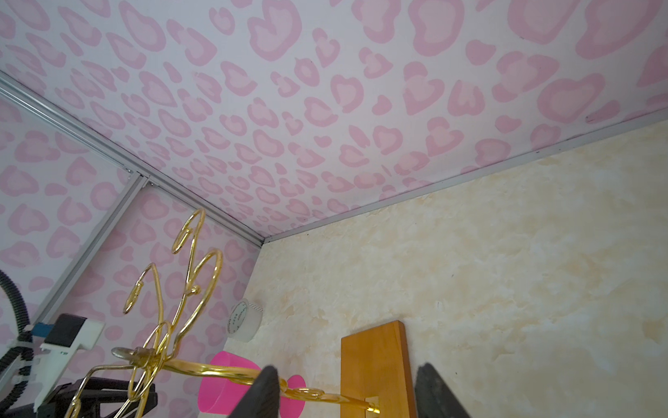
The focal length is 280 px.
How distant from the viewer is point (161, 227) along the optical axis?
2.681 ft

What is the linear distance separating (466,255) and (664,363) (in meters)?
0.220

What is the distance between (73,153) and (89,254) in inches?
9.61

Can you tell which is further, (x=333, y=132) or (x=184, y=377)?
(x=184, y=377)

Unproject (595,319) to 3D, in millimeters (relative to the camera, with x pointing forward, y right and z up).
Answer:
(282, 285, -112)

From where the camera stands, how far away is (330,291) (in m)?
0.595

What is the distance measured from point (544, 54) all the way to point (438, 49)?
0.424 ft

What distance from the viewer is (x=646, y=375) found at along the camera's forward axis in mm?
239

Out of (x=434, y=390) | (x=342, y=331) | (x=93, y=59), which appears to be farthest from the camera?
(x=93, y=59)

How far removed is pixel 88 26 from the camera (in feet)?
1.675

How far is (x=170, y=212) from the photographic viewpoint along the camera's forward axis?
84.5cm

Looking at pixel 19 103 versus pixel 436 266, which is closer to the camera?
pixel 436 266

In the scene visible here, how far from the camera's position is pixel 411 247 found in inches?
19.91

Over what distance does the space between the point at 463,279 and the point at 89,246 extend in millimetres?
832

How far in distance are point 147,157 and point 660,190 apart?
1.009m

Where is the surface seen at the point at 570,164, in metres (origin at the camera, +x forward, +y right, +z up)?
(0.384, 0.340, 0.059)

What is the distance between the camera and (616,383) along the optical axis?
9.76 inches

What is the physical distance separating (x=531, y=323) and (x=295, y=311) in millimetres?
475

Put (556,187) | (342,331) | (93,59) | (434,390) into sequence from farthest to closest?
(93,59) → (342,331) → (556,187) → (434,390)

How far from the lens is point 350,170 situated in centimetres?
61.3

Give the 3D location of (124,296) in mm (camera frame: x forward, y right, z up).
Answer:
(725, -544, -215)

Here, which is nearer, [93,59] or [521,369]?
[521,369]

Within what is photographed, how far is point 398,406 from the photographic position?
0.356 metres
